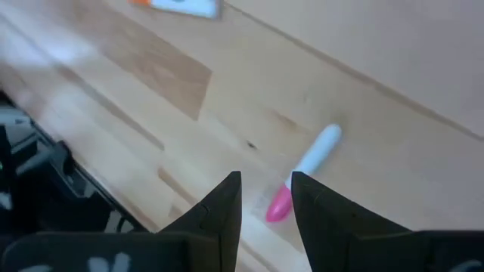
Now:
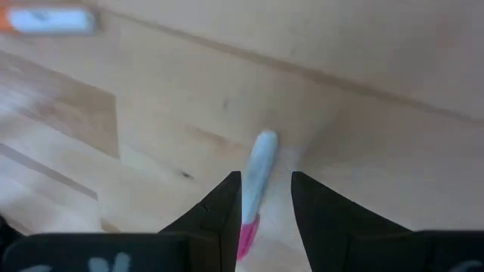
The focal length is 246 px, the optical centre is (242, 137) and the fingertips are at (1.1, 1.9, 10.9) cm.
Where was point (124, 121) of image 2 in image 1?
[212, 92]
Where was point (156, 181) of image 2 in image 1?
[223, 145]
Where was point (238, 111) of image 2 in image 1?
[314, 104]
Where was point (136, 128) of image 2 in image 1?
[221, 100]
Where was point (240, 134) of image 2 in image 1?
[310, 123]
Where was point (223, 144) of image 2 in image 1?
[293, 128]
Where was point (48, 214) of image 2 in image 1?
[110, 152]
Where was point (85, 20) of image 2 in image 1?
[213, 9]
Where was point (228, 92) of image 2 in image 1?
[310, 89]
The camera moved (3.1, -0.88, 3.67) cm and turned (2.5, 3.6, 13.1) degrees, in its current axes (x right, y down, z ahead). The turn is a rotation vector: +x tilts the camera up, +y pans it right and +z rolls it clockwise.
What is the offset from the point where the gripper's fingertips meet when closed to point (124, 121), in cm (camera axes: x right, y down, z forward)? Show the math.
Same point in image 1: (212, 92)
Lens distortion: small
With the camera's turn undone = (212, 92) rotated by (-2.5, -3.6, -13.1) degrees = (188, 112)
Parallax in x = 188 - 124 = 64 px
Pixels from centre = 188 - 242 = -54 px
Depth = (focal length × move right - pixels from centre × move ahead) / parallax = (246 × 3.1 - (-54) × 3.67) / 64 = (762.6 - (-198.18)) / 64 = 960.78 / 64 = 15.0 cm
Right of the camera = (x - centre x) × depth / focal length = (124 - 242) × 15.0 / 246 = -7.2 cm
Down from the camera = (y - centre y) × depth / focal length = (121 - 137) × 15.0 / 246 = -1.0 cm
From the fingertips = (right, down, depth) - fingertips = (-7.2, -1.0, 15.0) - (1.1, 1.9, 10.9) = (-8.3, -2.9, 4.1) cm
Is that point where the fingertips would close? no
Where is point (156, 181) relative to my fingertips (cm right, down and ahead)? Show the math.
Same point in image 1: (223, 145)
Lens distortion: small
With the camera's turn undone = (223, 145) rotated by (-2.5, -3.6, -13.1) degrees = (211, 162)
Parallax in x = 211 - 156 = 55 px
Pixels from centre = 211 - 242 = -31 px
Depth = (focal length × move right - pixels from centre × move ahead) / parallax = (246 × 3.1 - (-31) × 3.67) / 55 = (762.6 - (-113.77)) / 55 = 876.37 / 55 = 15.9 cm
Right of the camera = (x - centre x) × depth / focal length = (156 - 242) × 15.9 / 246 = -5.6 cm
Down from the camera = (y - centre y) × depth / focal length = (181 - 137) × 15.9 / 246 = 2.8 cm
From the fingertips = (right, down, depth) - fingertips = (-5.6, 2.8, 15.9) - (1.1, 1.9, 10.9) = (-6.7, 0.9, 5.0) cm
Is that point where the fingertips would close? no
